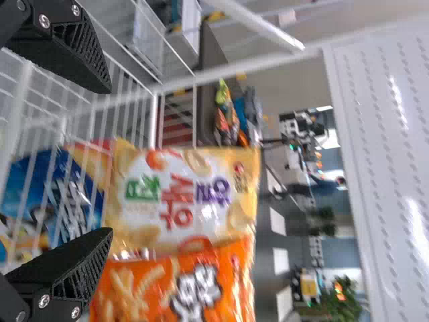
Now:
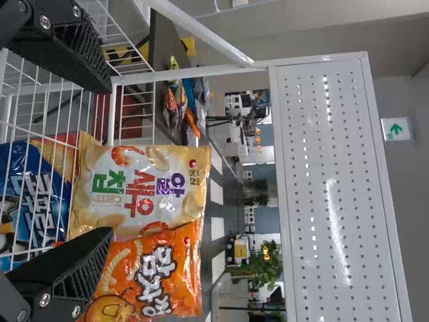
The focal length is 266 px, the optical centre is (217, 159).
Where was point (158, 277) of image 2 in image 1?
[199, 305]
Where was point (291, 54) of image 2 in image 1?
hidden
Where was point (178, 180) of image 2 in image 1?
[222, 187]
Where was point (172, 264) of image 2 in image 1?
[217, 290]
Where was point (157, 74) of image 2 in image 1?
[197, 76]
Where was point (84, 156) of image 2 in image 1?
[117, 161]
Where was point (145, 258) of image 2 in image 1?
[182, 280]
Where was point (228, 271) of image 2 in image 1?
[296, 309]
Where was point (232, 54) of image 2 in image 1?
[277, 37]
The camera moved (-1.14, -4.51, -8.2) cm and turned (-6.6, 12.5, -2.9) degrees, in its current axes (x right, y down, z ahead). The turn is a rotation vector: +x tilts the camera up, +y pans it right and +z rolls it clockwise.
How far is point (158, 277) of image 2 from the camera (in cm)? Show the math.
Same point in image 1: (199, 305)
Lens distortion: small
Without the rotation = (199, 305) rotated by (6.6, -12.5, 2.9) degrees = (135, 270)
Shift in x = 135 - 158 = -23 px
Pixels from centre = 135 - 217 = -82 px
Depth = (focal length * move right - pixels from centre * move ahead) / shift = (266 * (-1.14) - (-82) * (-8.2)) / (-23) = (-303.24 - 672.4) / (-23) = -975.64 / (-23) = 42.4 cm
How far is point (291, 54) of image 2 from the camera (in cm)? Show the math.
Same point in image 1: hidden, so can't triangulate
Depth by eye ≈ 208.0 cm
